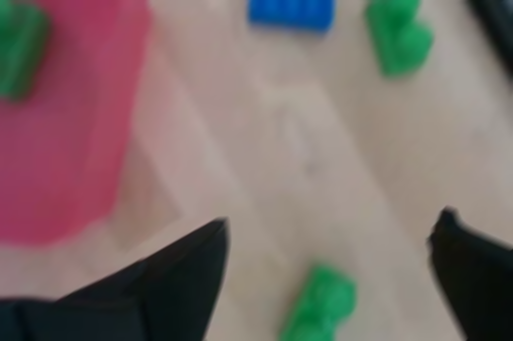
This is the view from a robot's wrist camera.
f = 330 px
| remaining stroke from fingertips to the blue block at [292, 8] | 0.17 m |
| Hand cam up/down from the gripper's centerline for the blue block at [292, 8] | up |
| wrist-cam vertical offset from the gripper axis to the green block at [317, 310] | down: 0.10 m |
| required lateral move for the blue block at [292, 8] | left |
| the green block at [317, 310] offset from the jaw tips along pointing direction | 0.08 m |
